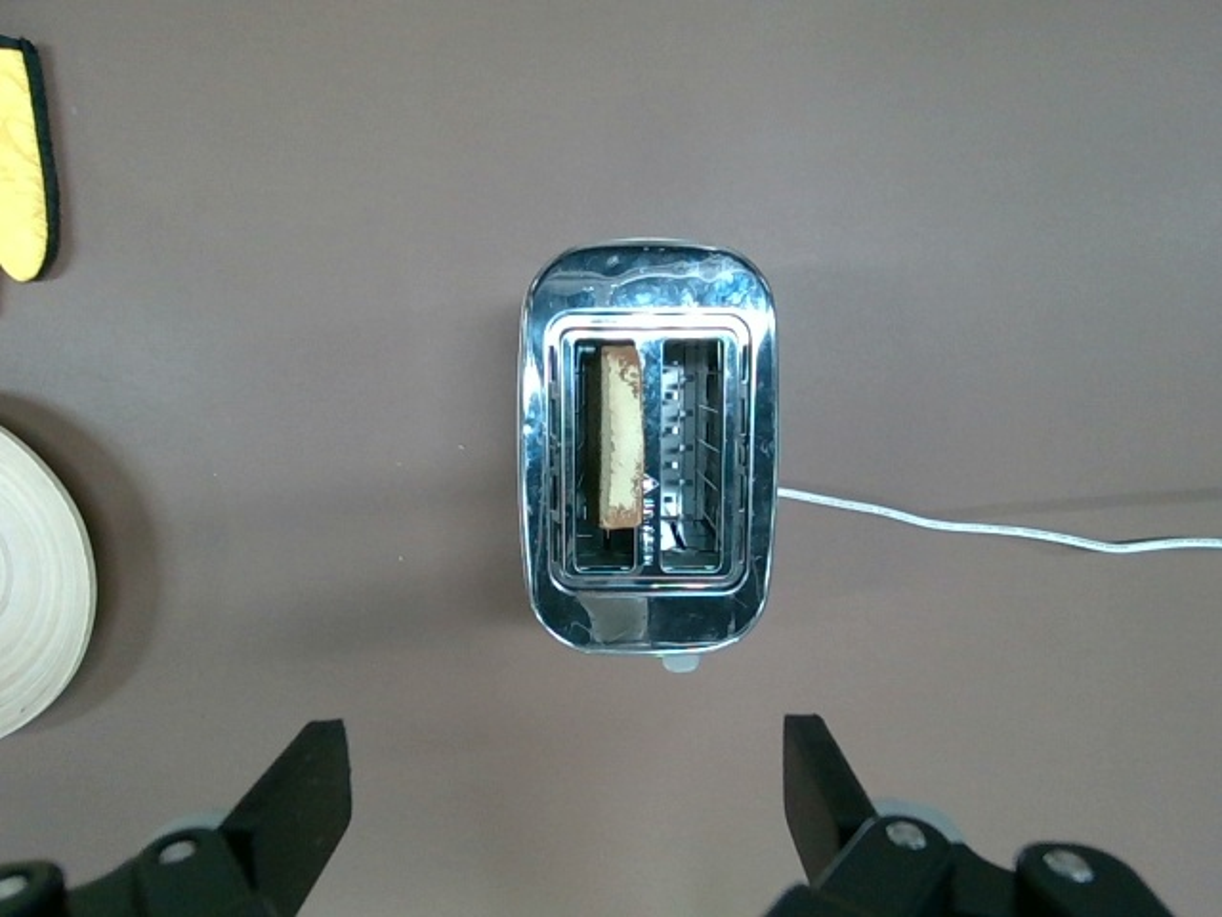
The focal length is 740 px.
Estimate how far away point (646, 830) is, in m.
0.660
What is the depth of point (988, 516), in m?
0.627
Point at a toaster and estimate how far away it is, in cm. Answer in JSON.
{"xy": [650, 287], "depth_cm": 42.2}
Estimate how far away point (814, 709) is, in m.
0.647
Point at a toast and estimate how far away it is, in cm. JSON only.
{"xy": [623, 436], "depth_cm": 42.3}
